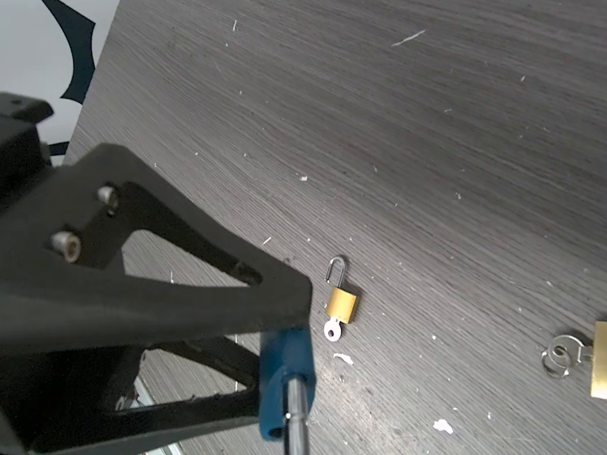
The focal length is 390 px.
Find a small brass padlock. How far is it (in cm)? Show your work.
Pixel: (340, 305)
Edges: (340, 337), (341, 257)
Size in pixels = sqrt((341 - 340)^2 + (337 - 257)^2) = 80 px
Real size: about 5.5 cm
Depth = focal length * real size / size in pixels = 390 * 5.5 / 80 = 26.8 cm
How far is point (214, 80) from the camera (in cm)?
38.7
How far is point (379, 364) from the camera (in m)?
0.262
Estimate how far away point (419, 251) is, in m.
0.253
